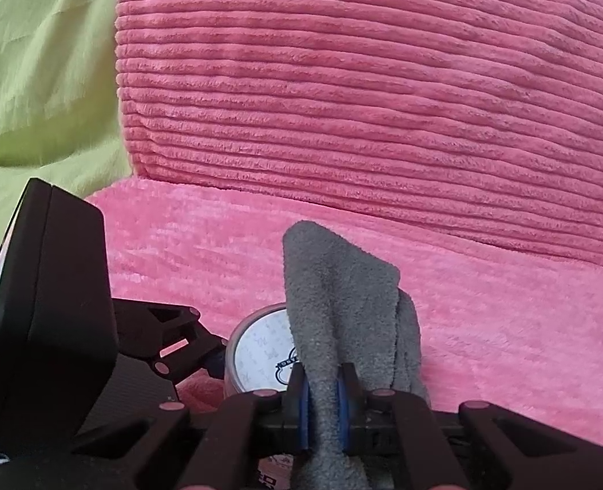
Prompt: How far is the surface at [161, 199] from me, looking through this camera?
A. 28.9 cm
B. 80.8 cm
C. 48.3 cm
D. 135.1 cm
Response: C

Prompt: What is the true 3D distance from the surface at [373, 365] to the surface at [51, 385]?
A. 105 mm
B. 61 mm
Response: A

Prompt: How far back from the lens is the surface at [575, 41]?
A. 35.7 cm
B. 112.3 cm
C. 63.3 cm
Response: A

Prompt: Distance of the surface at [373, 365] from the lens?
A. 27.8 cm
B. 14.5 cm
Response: B

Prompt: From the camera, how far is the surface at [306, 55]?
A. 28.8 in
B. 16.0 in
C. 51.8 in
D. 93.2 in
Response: B

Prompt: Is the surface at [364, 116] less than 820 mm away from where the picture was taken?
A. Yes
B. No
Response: A

